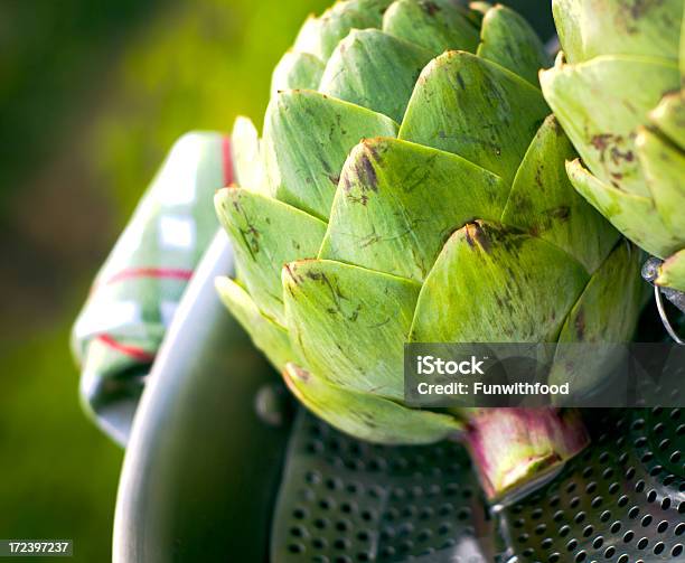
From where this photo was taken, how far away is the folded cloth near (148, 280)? Roughly 47.9 centimetres from the viewpoint.
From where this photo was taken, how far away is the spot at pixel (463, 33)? Roughly 36.9 centimetres from the viewpoint.
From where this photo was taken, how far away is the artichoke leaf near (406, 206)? Roughly 33.2 centimetres from the viewpoint.
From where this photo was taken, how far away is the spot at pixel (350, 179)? Roughly 33.3 centimetres from the viewpoint.
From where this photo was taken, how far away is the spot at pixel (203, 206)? Roughly 49.0 centimetres from the viewpoint.
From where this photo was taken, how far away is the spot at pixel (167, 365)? Roughly 41.8 centimetres from the viewpoint.
